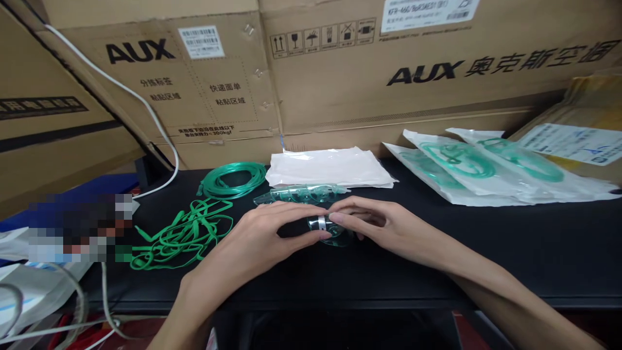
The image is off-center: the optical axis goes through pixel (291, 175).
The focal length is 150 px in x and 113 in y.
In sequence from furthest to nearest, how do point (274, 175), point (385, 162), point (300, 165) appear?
point (385, 162)
point (300, 165)
point (274, 175)

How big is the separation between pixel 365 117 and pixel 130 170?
65.6 cm

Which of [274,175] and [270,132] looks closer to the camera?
[274,175]

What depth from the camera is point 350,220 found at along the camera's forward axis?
18.1 cm

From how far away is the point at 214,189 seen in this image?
35.2 cm

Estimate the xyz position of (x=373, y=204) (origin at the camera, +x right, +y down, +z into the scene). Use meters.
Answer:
(0.101, 0.047, 0.188)

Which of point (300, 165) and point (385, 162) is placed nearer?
point (300, 165)

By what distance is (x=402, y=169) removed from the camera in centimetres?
38.5

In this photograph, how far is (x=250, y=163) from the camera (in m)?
0.403

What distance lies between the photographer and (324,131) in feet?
1.308

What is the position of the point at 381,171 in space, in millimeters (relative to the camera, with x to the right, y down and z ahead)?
(200, -13, 340)

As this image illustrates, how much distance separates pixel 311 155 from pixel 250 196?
21.5cm

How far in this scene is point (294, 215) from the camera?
17.1 centimetres

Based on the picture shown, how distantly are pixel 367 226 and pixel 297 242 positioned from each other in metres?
0.081

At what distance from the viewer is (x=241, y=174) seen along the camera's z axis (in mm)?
433

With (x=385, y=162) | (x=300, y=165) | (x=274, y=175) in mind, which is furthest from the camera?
(x=385, y=162)

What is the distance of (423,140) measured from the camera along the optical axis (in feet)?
1.288

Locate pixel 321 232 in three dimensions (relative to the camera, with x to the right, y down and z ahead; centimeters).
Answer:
(3.6, 8.9, 18.3)

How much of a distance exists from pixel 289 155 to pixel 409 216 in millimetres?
321

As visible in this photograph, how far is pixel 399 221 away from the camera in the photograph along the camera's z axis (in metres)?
0.168

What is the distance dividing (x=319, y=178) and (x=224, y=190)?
21.6 cm

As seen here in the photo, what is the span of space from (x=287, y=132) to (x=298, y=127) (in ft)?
0.108
